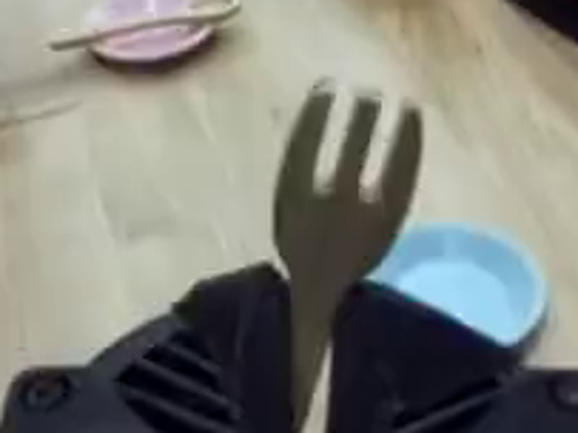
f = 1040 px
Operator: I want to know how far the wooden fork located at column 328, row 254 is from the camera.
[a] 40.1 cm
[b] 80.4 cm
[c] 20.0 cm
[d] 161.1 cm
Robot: c
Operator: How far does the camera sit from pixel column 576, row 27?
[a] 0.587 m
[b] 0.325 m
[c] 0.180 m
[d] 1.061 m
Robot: a
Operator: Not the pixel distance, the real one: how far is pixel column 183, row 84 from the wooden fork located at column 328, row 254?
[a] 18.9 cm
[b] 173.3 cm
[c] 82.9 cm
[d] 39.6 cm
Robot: d
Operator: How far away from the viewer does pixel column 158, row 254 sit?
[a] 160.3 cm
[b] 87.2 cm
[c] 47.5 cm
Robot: c
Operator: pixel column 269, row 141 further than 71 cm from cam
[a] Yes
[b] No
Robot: b
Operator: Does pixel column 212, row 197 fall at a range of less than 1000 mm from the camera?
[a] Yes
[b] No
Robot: a
